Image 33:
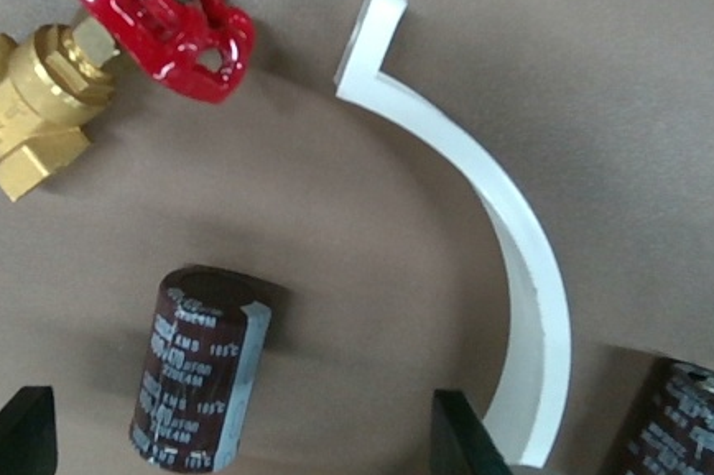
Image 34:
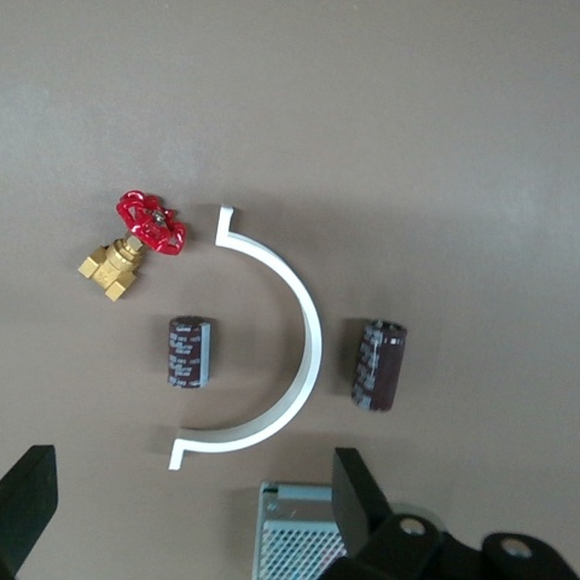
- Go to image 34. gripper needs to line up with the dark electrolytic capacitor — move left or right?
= right
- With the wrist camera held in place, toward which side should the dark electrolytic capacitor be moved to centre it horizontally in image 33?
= right
